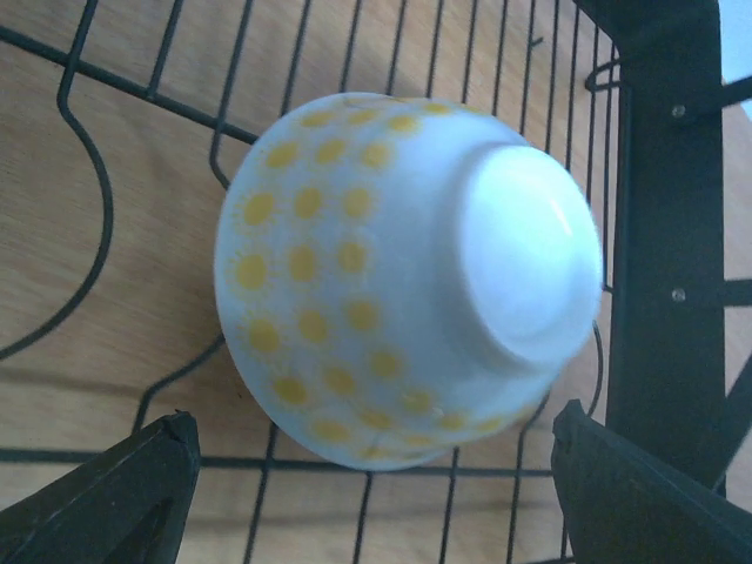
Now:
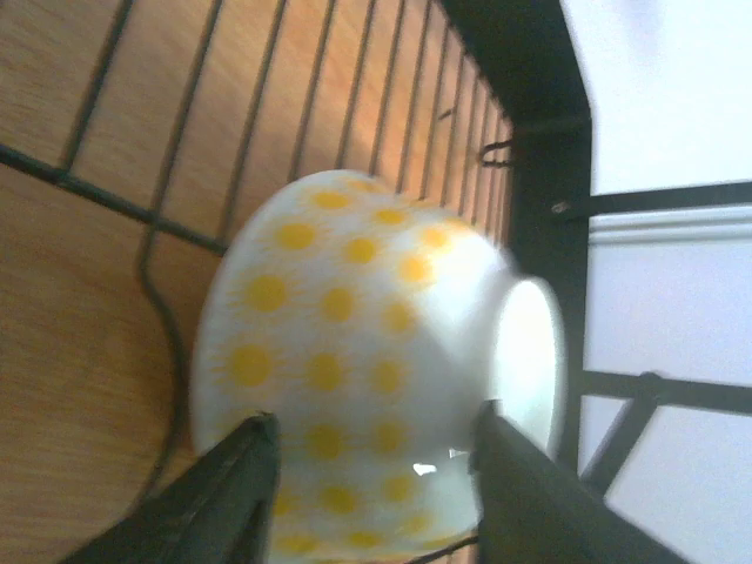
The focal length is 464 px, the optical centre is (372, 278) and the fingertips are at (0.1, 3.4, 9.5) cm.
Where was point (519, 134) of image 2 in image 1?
[625, 45]
